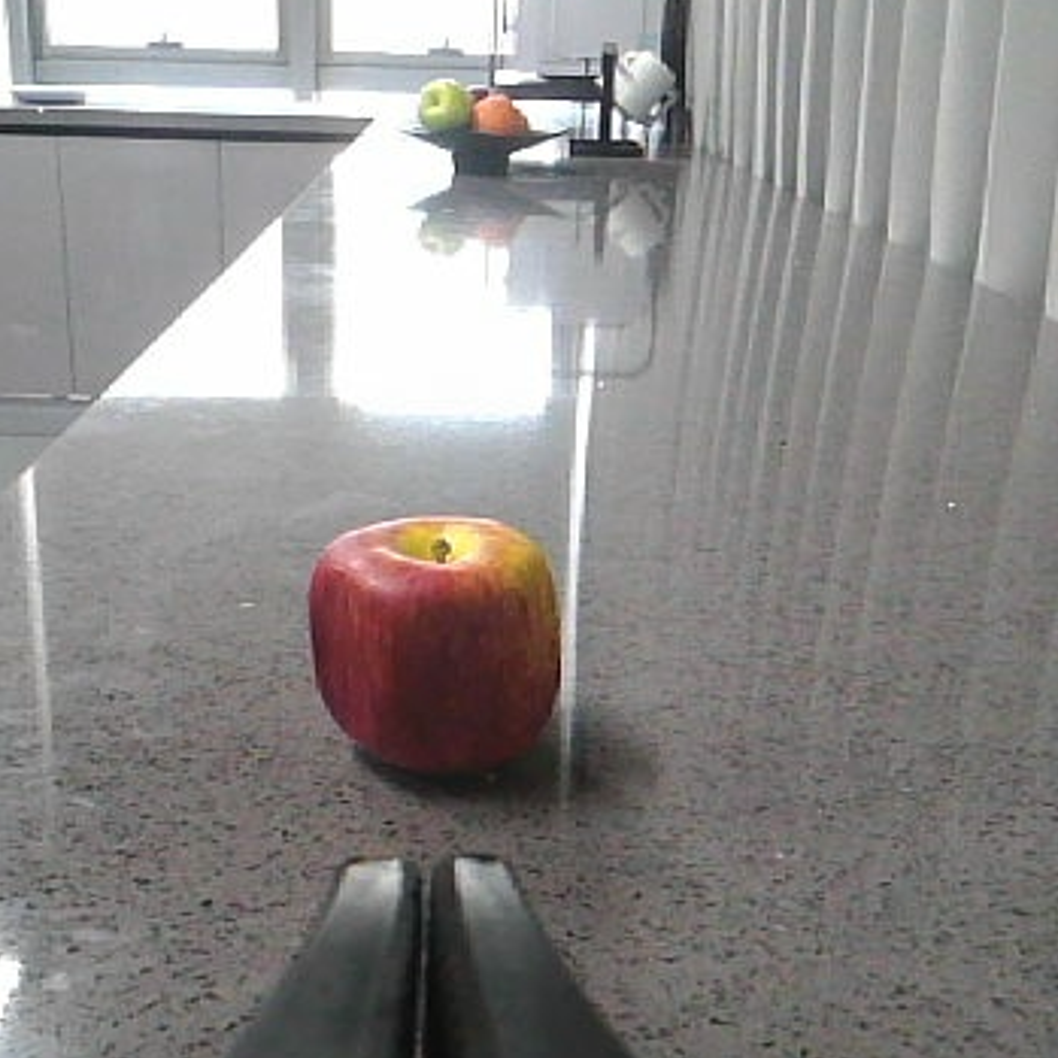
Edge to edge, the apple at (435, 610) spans 7cm.
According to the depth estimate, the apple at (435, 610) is 39cm from the camera.
